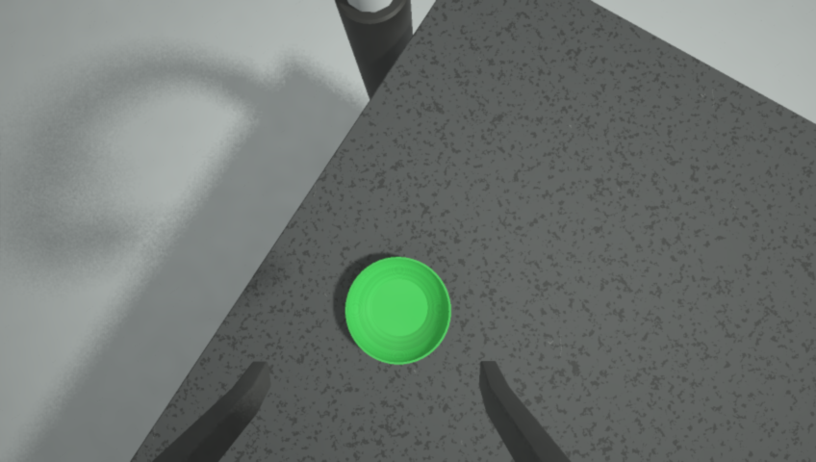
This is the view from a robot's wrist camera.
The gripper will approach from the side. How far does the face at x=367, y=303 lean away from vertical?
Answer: 51 deg.
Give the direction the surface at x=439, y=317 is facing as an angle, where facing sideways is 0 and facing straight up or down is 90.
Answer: 44 deg.
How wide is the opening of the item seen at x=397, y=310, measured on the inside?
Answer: 106mm.
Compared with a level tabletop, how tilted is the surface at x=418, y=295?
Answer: 1 deg.
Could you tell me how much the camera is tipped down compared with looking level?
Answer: 84 deg.
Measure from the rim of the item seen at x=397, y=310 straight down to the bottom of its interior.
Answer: 25mm.
